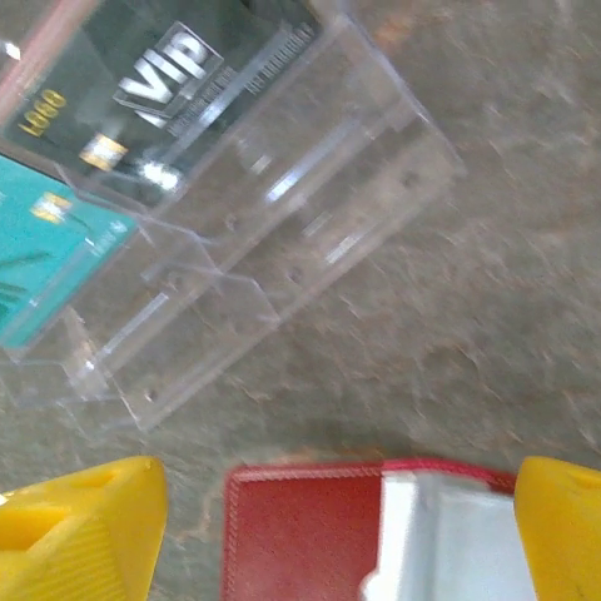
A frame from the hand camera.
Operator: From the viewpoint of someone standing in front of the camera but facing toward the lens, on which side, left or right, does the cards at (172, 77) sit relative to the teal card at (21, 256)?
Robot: left
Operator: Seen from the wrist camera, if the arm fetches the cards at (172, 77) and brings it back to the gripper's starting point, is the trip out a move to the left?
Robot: yes
